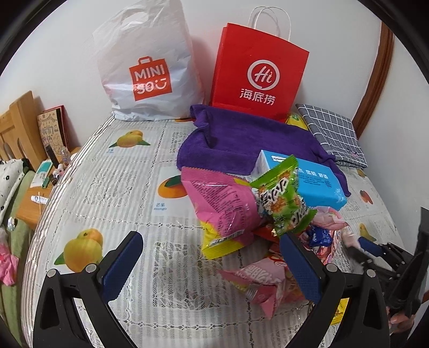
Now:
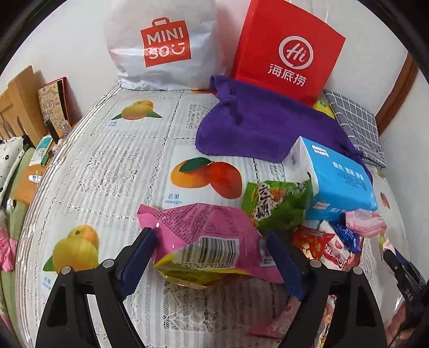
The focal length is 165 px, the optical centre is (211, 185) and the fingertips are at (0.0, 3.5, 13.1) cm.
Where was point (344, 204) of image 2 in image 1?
[307, 201]
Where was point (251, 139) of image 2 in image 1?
[222, 158]
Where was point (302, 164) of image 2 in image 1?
[263, 173]
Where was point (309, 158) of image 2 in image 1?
[267, 166]
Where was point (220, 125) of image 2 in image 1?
[196, 149]
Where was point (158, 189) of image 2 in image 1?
[148, 200]
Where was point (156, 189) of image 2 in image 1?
[147, 200]
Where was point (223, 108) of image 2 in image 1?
[198, 134]
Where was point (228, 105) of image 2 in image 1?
[202, 131]
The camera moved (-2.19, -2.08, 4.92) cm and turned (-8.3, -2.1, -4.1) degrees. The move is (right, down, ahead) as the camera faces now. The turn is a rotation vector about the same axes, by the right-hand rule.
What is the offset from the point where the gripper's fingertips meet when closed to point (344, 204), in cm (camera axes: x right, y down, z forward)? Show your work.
Match in image 1: (307, 201)
Lens distortion: too large to triangulate
Depth by eye: about 15.1 cm
Right of the camera: about 16.3 cm
Down from the camera: about 2.3 cm
From the fingertips = (right, down, depth) - fingertips = (16.3, 2.3, 15.1) - (0.0, 3.5, 13.1) = (16.3, -1.2, 2.0) cm
Would the fingertips close on that exact spot? no
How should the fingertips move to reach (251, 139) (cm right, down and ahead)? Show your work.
Match in image 1: (222, 158)
Lens distortion: too large to triangulate
Depth by eye: about 20.0 cm
Right of the camera: about 5.2 cm
Down from the camera: about -5.9 cm
From the fingertips = (right, down, depth) - fingertips = (5.2, -5.9, 20.0) - (0.0, 3.5, 13.1) = (5.2, -9.4, 6.9) cm
Would the fingertips close on that exact spot? no
